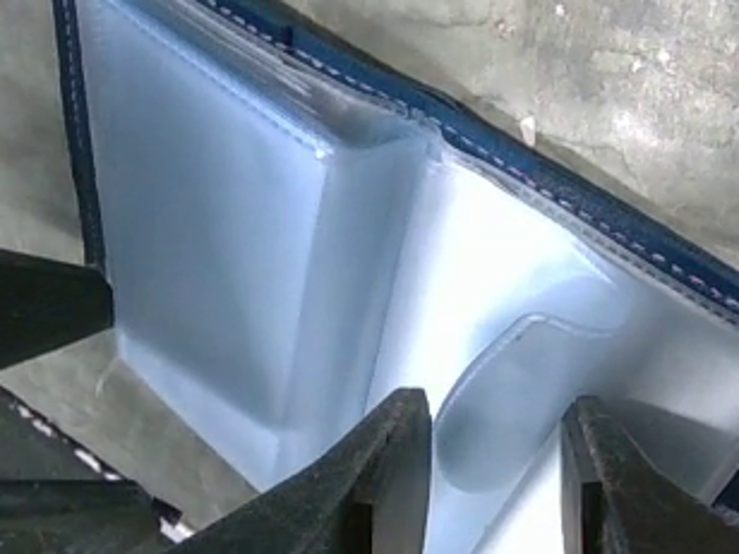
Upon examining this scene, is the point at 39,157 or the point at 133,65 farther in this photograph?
the point at 39,157

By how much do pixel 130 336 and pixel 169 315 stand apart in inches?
0.89

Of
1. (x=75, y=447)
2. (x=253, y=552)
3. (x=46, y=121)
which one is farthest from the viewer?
(x=75, y=447)

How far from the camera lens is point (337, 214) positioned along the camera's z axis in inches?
5.67

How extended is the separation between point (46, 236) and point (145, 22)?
11.2cm

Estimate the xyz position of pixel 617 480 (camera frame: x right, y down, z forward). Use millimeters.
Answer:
(27, 22, 99)

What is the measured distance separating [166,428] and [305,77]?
137mm

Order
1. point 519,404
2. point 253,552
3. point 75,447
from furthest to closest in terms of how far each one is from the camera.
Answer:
point 75,447 > point 519,404 > point 253,552

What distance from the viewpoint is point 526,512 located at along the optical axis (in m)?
0.159

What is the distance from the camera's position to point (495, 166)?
0.137 m

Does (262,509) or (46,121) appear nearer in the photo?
(262,509)

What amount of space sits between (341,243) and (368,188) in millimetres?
11

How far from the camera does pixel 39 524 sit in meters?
0.165

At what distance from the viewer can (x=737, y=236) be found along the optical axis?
0.391ft

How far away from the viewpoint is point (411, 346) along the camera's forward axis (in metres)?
0.160

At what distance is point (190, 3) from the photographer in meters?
0.159

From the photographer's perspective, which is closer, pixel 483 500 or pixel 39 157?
pixel 483 500

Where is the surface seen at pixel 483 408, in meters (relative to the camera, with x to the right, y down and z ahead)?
(0.018, 0.021, 0.150)

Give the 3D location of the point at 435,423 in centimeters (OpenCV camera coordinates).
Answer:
(1.1, 2.4, 15.7)

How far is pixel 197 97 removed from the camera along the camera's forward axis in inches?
5.89

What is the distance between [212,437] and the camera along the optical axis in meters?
0.208

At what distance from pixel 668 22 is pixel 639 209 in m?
0.027

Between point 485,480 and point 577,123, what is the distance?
0.064m
